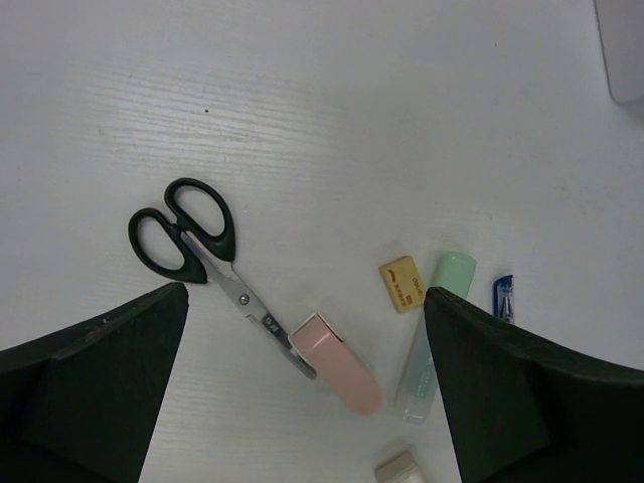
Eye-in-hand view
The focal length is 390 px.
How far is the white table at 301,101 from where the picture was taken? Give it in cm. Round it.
26cm
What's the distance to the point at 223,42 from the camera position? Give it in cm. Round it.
26cm
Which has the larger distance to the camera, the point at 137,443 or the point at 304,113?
The point at 304,113
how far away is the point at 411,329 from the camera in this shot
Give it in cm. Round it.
27cm
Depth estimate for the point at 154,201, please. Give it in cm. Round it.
25cm
